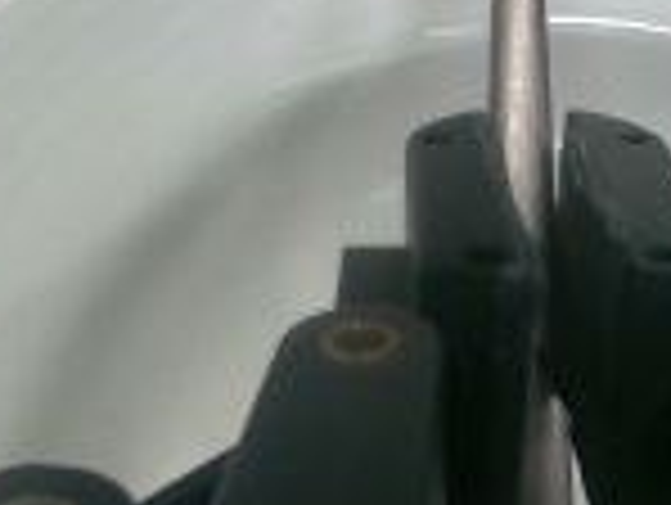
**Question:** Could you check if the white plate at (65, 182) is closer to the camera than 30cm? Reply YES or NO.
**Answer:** YES

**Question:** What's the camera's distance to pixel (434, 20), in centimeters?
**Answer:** 13.3cm from the camera.

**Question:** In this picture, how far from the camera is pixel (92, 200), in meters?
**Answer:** It's 0.128m away.

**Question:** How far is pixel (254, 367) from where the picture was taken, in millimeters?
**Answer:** It's roughly 140mm from the lens.

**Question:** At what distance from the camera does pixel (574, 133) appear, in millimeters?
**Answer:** It's about 101mm away.

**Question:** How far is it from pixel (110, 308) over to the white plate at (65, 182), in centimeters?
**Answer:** Somewhere around 1.7cm.

